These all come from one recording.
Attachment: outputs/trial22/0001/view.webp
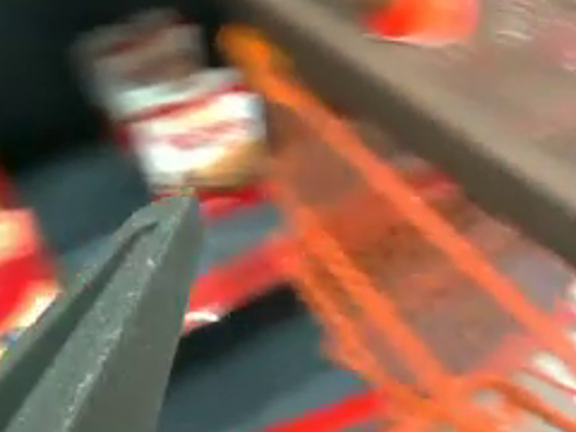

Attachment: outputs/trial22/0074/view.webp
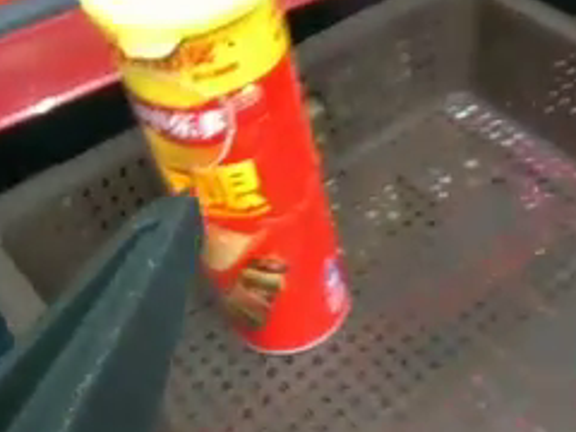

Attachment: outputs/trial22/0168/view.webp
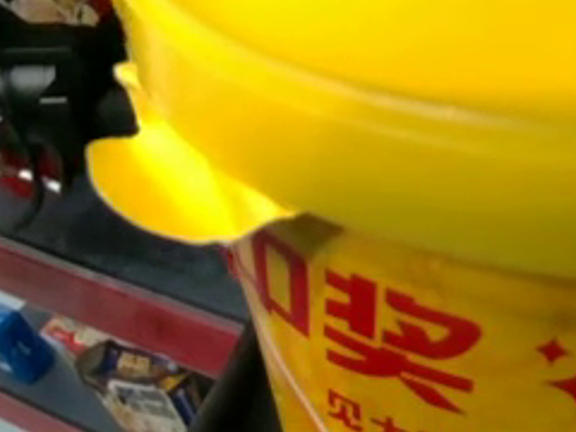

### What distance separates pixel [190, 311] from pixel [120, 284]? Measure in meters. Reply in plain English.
The straight-line distance between pixel [190, 311] and pixel [120, 284] is 0.064 m.

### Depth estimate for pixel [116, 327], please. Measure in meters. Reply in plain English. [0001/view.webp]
Relative to the camera, pixel [116, 327] sits at a depth of 0.099 m.

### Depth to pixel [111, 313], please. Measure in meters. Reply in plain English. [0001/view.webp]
The photo places pixel [111, 313] at a depth of 0.102 m.

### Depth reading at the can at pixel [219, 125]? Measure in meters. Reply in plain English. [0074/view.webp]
Along the camera's viewing axis, the can at pixel [219, 125] is 0.336 m out.

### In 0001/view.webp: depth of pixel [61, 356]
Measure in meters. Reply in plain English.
Along the camera's viewing axis, pixel [61, 356] is 0.096 m out.

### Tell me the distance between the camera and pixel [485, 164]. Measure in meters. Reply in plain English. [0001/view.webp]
Seen from the camera, pixel [485, 164] lies at a depth of 0.349 m.

